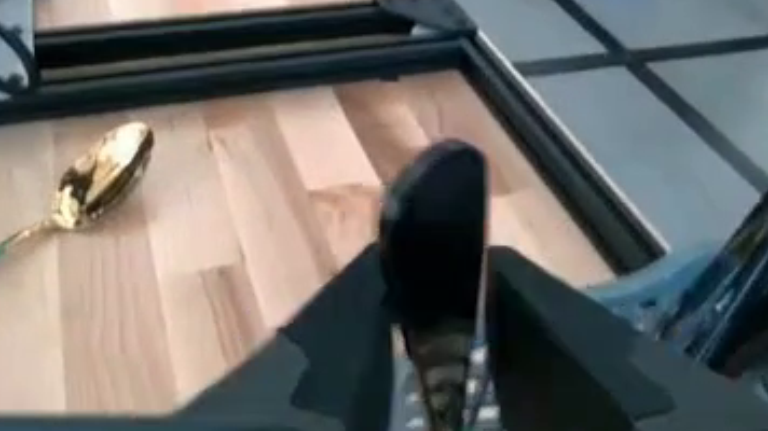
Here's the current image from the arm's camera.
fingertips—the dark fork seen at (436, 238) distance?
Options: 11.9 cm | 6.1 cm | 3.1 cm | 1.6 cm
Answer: 1.6 cm
